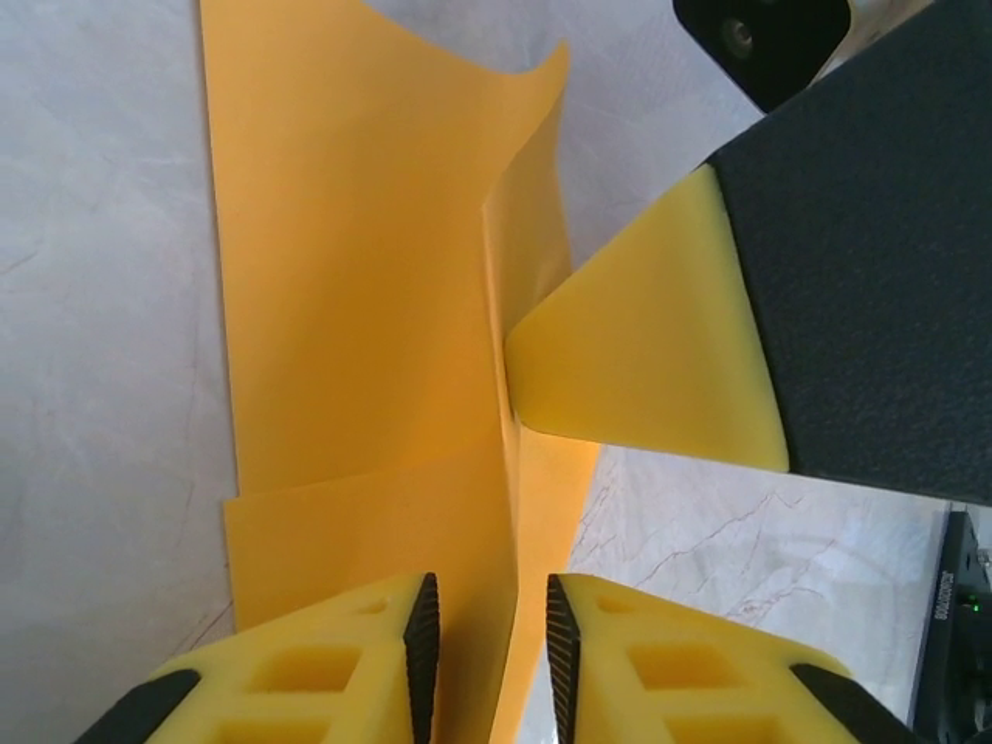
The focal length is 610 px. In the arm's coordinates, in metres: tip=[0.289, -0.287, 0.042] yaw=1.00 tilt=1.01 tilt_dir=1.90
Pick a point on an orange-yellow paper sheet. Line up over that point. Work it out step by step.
Orange-yellow paper sheet: at (388, 186)
Where the gripper would land: (395, 595)
Error right in the image ~ -0.007 m
Error up in the image ~ 0.079 m
Image right, in the arm's axes = (cos(yaw), sin(yaw)) = (cos(1.00), sin(1.00)) = (0.540, 0.841)
Image up, in the arm's axes = (-sin(yaw), cos(yaw)) = (-0.841, 0.540)
Move = error right * image right + error up * image up = -0.007 * (0.540, 0.841) + 0.079 * (-0.841, 0.540) = (-0.070, 0.037) m
New position = tip + move = (0.289, -0.287) + (-0.070, 0.037) = (0.219, -0.250) m
Distance to move = sqrt((-0.070)**2 + 0.037**2) = 0.079 m
Lined up before moving (within 0.02 m)? 0.079 >= 0.02, so no
